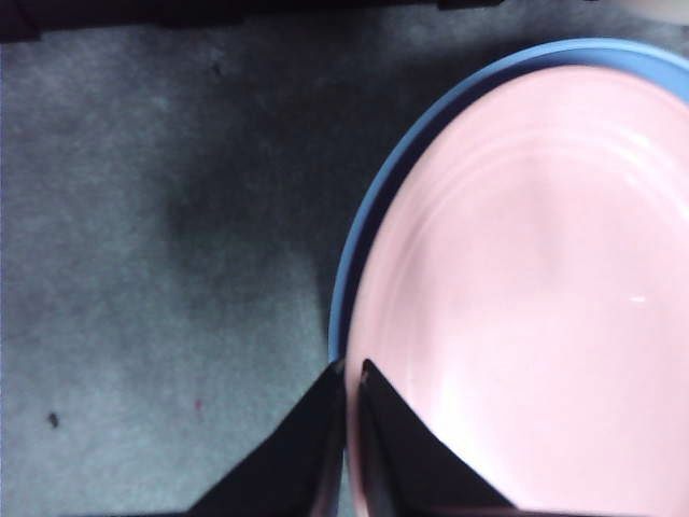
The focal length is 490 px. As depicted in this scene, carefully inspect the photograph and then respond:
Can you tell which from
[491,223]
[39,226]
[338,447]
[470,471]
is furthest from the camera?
[491,223]

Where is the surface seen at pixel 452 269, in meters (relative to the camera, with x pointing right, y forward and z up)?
(0.034, 0.166, -0.004)

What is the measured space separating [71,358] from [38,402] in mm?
16

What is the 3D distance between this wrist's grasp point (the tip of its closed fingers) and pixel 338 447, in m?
0.025

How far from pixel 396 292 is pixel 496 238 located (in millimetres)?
46

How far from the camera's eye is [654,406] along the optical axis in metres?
0.190

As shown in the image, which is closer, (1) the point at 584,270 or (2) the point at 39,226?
(2) the point at 39,226

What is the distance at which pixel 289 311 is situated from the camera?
6.42 inches

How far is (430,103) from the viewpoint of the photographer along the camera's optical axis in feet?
0.570

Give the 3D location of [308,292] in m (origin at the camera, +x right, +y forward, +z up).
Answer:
(-0.015, 0.164, -0.011)

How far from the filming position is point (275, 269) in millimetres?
162

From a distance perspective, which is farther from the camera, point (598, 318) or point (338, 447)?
point (598, 318)

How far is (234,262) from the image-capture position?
159mm

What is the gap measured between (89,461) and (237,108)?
0.119 m

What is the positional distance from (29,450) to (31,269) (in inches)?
2.14

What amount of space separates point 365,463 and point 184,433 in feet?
0.248

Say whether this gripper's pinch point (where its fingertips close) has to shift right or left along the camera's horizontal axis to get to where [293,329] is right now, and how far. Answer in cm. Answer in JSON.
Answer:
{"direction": "left", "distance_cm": 2.1}

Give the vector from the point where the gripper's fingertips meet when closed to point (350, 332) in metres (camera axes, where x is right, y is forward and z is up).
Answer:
(-0.002, 0.011, 0.010)

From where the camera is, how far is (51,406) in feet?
0.484

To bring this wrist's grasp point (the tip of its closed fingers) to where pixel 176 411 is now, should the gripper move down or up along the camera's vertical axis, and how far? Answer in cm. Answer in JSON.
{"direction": "down", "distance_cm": 1.9}

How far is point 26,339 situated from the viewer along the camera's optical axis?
0.477 ft

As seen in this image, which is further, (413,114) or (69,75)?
(413,114)

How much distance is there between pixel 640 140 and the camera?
0.593 ft

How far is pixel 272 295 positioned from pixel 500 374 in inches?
3.31

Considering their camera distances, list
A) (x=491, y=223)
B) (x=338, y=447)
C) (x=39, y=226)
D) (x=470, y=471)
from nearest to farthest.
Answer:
(x=470, y=471)
(x=338, y=447)
(x=39, y=226)
(x=491, y=223)

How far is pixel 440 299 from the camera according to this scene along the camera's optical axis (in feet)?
0.538

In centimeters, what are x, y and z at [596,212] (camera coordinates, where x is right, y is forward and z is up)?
(9.2, 18.6, 1.8)
